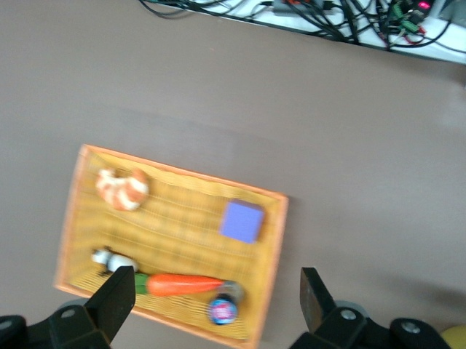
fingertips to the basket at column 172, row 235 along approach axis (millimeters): 399
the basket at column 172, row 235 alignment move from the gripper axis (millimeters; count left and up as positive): (118, -91)
